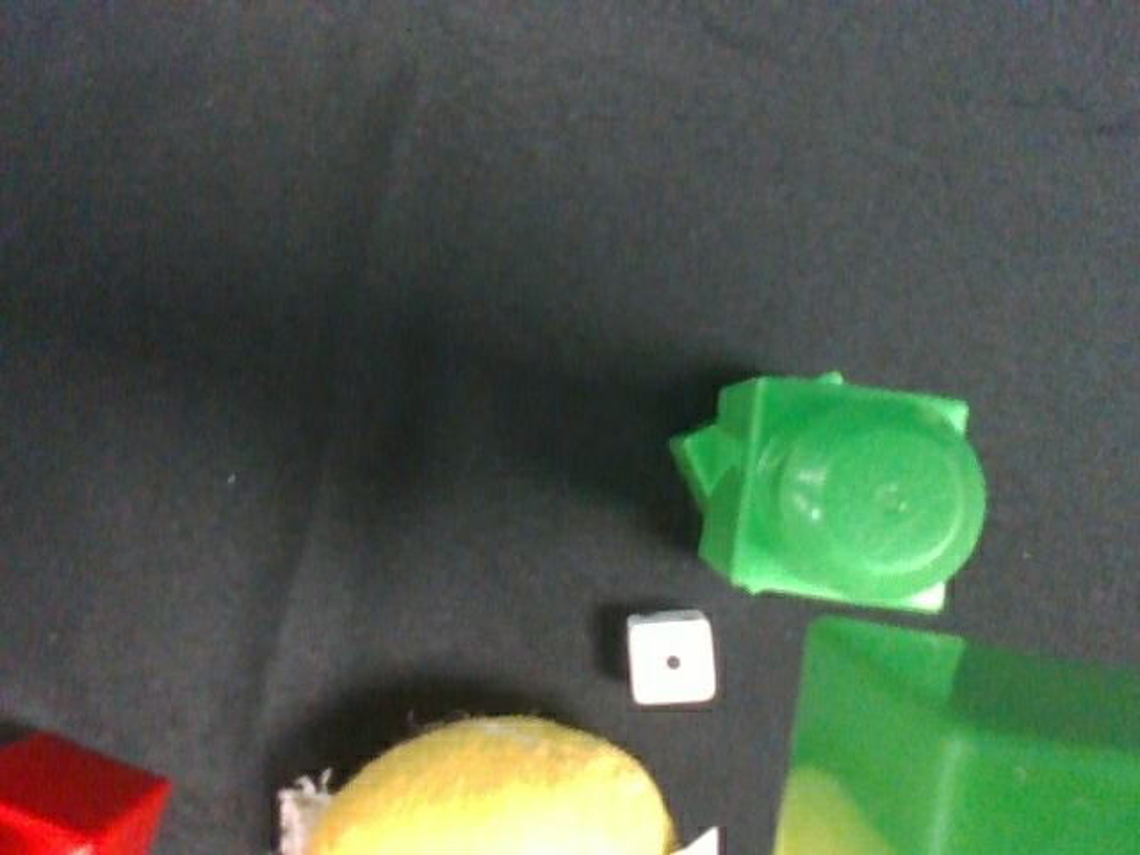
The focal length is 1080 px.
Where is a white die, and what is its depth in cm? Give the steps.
Pixel: (670, 642)
Edge pixels: (668, 611), (674, 701)
Span in pixels = sqrt((674 - 668)**2 + (701 - 611)**2) = 90 px
Actual span ~ 1.8 cm
Depth = focal length * actual span / span in pixels = 1080 * 1.8 / 90 = 21.6 cm
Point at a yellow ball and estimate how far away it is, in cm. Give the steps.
Pixel: (512, 784)
Edge pixels: (348, 785), (654, 785)
Span in pixels = 654 - 348 = 306 px
Actual span ~ 5.6 cm
Depth = focal length * actual span / span in pixels = 1080 * 5.6 / 306 = 19.8 cm
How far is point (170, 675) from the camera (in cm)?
23.6
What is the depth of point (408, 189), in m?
0.235
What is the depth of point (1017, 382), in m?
0.232
